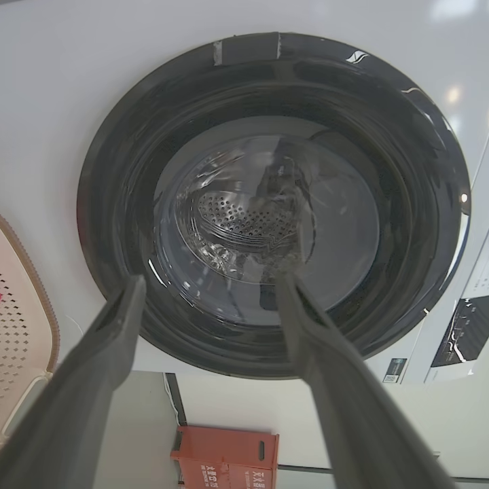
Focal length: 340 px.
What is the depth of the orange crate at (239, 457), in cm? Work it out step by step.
Actual size ~ 45.2 cm
Opposite edges: (171, 457), (277, 457)
Size in the image = 277 - 171 = 106 px
Distance = focal length * actual size / size in the image = 340 * 45.2 / 106 = 145.0 cm
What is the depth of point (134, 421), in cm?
115.8
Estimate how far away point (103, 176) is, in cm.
41.9
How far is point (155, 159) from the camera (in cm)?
41.5
